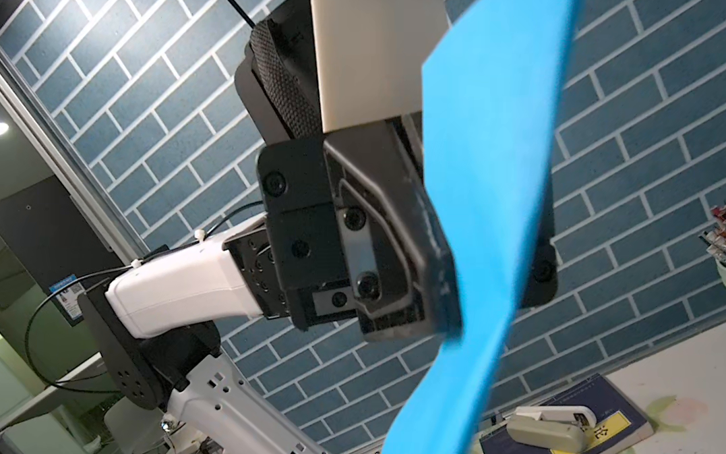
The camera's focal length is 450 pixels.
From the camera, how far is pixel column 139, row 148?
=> 69.0cm
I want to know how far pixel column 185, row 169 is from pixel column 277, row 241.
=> 58.2cm
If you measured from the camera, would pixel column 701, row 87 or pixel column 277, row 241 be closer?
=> pixel column 277, row 241
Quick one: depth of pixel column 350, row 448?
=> 77.3cm
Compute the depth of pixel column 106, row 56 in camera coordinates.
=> 66.5cm
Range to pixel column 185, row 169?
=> 68.8cm
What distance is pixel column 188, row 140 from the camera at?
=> 67.6cm
